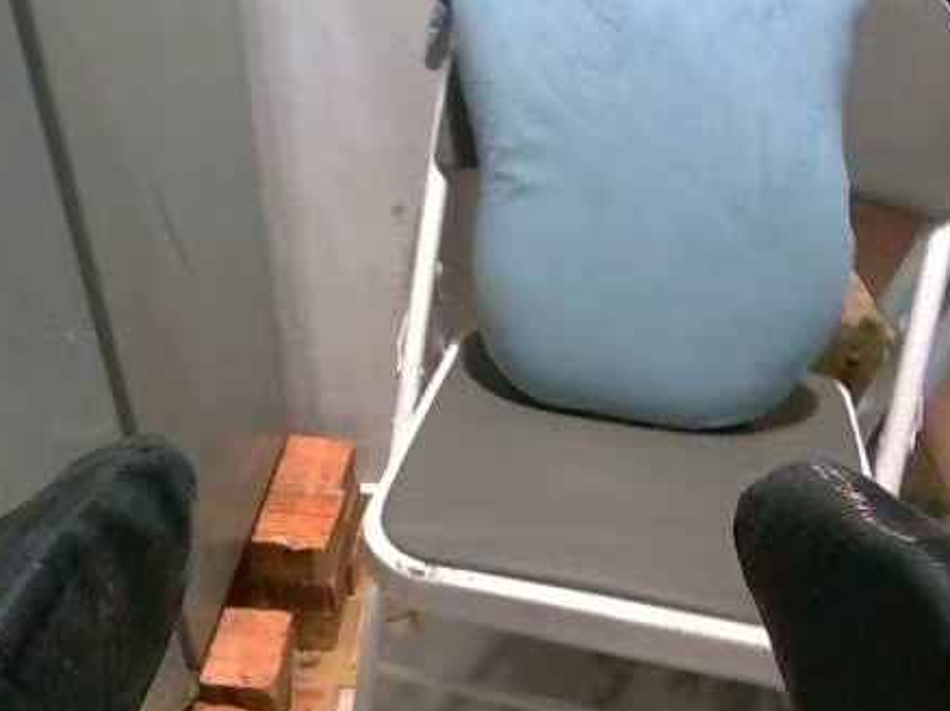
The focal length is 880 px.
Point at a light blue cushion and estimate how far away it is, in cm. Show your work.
Location: (653, 70)
Edge pixels: (482, 178), (846, 178)
Apparent size = 846 - 482 = 364 px
Real size: about 28.5 cm
Distance = focal length * real size / apparent size = 880 * 28.5 / 364 = 68.9 cm
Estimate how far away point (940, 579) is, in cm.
7.0
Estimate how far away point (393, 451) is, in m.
0.792
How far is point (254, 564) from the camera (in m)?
0.981
